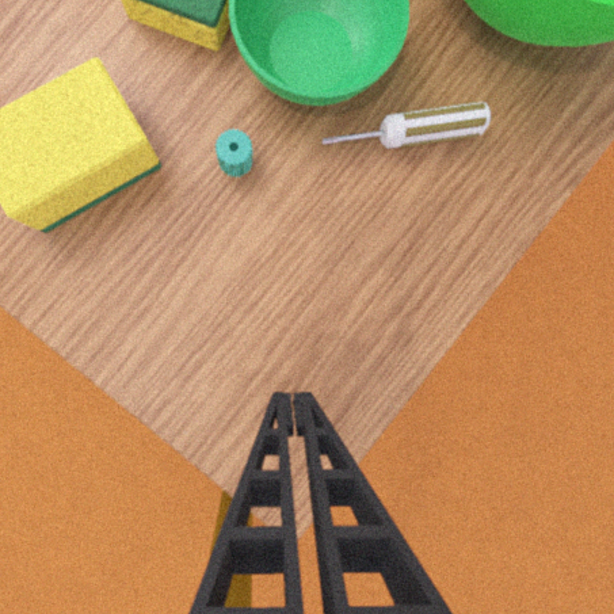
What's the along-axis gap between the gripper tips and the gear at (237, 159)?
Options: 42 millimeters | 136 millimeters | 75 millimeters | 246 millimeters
136 millimeters
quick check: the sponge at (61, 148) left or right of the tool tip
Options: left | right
left
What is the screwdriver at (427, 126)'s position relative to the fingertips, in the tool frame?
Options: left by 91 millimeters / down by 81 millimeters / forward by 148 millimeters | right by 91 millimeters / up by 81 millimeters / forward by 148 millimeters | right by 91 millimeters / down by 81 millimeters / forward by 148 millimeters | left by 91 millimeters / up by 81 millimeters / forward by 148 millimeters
right by 91 millimeters / up by 81 millimeters / forward by 148 millimeters
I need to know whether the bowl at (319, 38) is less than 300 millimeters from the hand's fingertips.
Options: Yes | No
Yes
